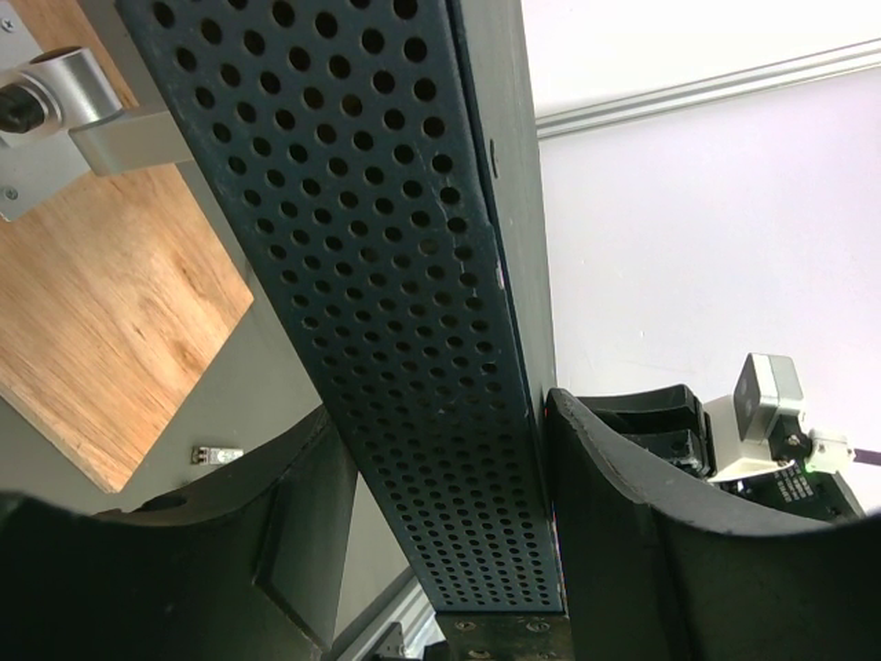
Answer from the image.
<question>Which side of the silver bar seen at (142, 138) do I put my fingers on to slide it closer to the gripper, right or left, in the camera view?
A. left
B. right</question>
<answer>A</answer>
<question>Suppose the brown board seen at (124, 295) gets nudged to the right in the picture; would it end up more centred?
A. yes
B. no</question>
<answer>A</answer>
